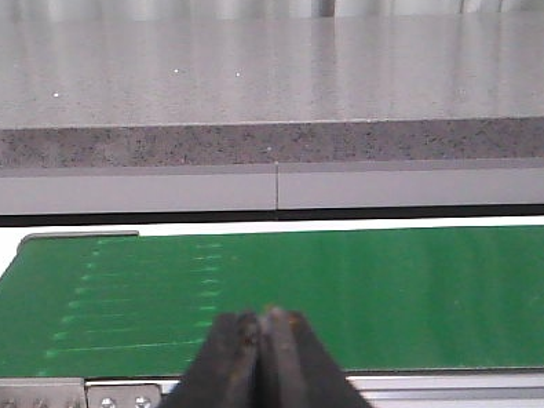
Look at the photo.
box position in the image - no box in view
green belt in frame - true
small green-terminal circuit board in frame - false
3D dist point (457, 252) to point (424, 233) - 1.3 inches
